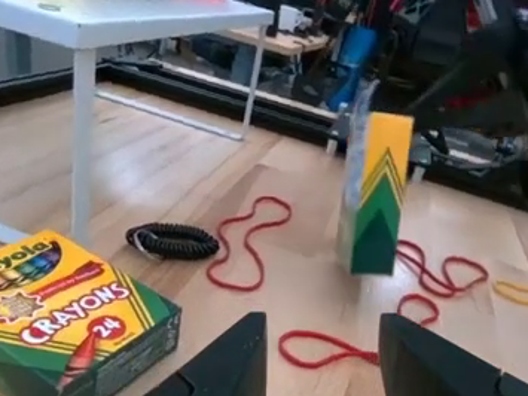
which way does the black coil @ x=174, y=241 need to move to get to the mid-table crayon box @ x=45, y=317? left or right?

left

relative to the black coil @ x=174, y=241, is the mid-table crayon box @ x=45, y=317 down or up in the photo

down

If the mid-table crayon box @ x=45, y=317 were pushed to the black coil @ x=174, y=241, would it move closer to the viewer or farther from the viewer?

farther

